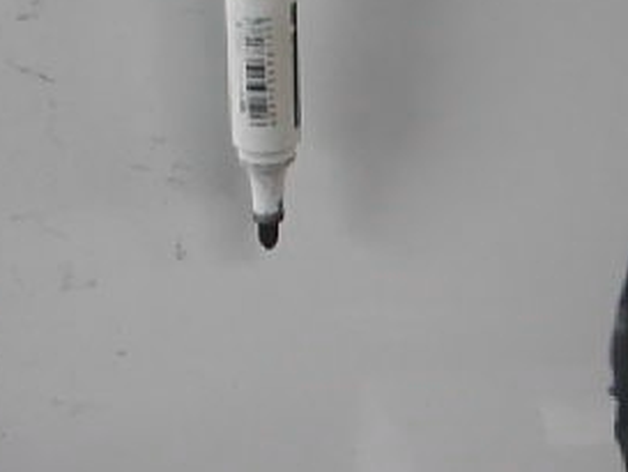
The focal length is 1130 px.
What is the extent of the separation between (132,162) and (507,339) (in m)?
0.101

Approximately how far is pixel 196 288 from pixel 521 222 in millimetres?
79

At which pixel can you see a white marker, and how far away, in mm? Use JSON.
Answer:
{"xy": [263, 19], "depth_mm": 220}

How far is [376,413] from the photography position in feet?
0.954

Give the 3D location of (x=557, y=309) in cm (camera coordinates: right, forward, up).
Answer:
(5.9, 28.1, -1.7)

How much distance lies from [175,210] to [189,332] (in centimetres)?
3.2

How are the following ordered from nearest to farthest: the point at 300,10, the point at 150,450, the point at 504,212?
the point at 300,10
the point at 504,212
the point at 150,450

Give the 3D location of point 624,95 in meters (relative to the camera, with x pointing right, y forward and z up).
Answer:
(0.071, 0.258, 0.032)

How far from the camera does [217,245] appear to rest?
268 millimetres

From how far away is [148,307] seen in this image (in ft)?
0.897

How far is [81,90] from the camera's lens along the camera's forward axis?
0.250m

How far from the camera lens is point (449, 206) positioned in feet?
0.876

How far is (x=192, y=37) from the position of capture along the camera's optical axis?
0.246 meters

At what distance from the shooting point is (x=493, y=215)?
0.881ft

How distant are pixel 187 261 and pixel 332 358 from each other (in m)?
0.044

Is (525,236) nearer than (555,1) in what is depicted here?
No

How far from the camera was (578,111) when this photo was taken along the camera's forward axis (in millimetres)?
259
